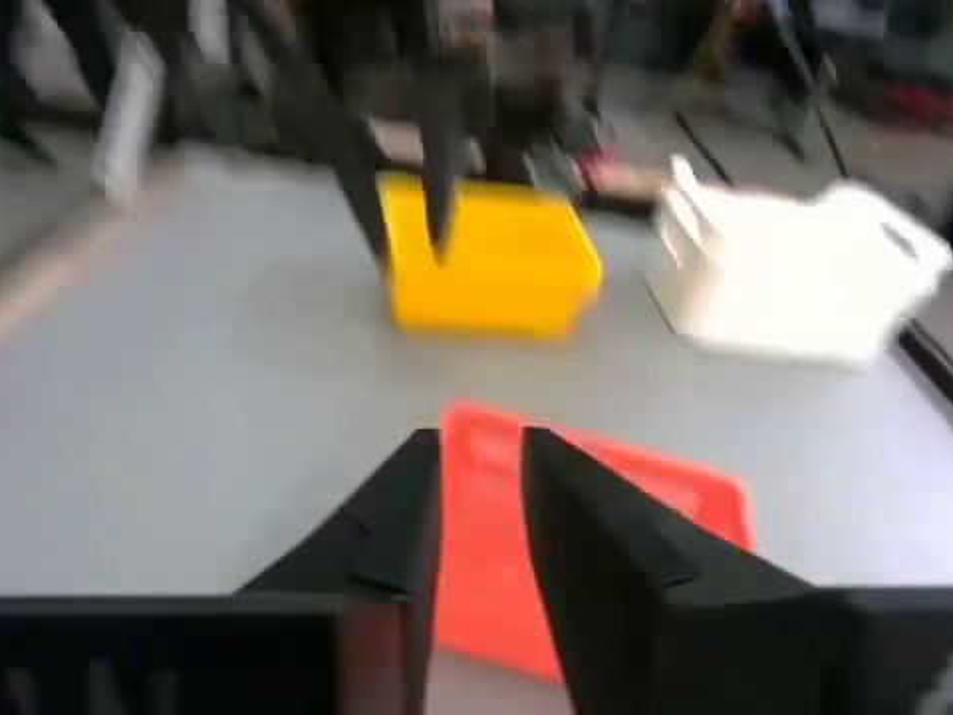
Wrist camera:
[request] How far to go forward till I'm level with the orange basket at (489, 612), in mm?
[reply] About 128 millimeters, forward only.
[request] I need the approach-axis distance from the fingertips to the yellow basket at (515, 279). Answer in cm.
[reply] Roughly 34.0 centimeters.
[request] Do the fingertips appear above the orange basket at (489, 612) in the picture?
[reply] Yes.
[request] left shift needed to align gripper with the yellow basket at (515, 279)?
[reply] no
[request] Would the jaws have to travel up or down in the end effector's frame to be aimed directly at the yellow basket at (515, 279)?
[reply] It's down in the gripper's frame.
